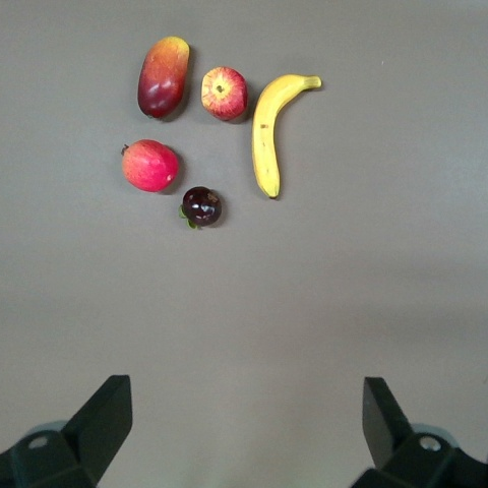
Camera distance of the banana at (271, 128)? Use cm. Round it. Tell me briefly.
Seen from the camera, the banana at (271, 128) lies at a depth of 59cm.
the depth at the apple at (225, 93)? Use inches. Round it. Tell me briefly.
The camera sees the apple at (225, 93) at a depth of 22in.
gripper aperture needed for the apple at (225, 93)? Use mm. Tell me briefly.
A grasp on the apple at (225, 93) requires a jaw opening of about 64mm.
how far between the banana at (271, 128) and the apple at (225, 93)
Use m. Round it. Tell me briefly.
The banana at (271, 128) and the apple at (225, 93) sit about 0.08m from each other.
